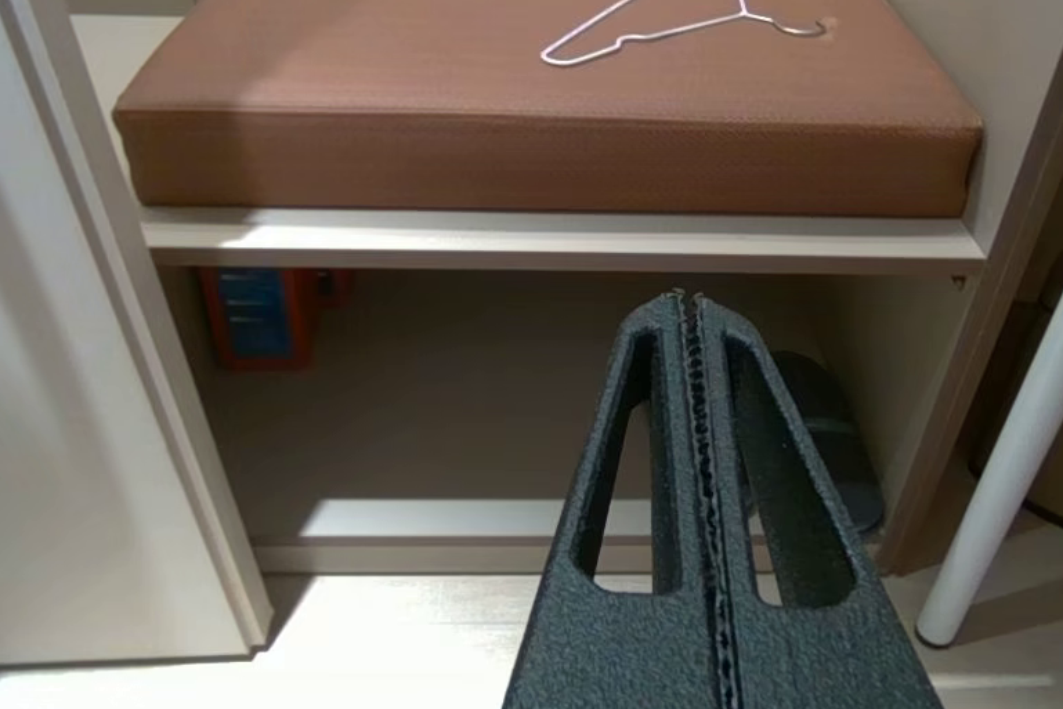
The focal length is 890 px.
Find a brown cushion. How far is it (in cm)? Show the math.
Pixel: (346, 89)
Opposite edges: (142, 70), (950, 82)
Span in the image = √((950 − 142)² + (82 − 70)²) = 808 px
Physical span ≈ 66.4 cm
Depth = focal length × physical span ÷ span in the image = 890 × 66.4 ÷ 808 = 73.1 cm
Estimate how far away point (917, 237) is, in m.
0.734
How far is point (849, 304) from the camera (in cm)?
104.1
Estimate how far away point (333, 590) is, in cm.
93.8
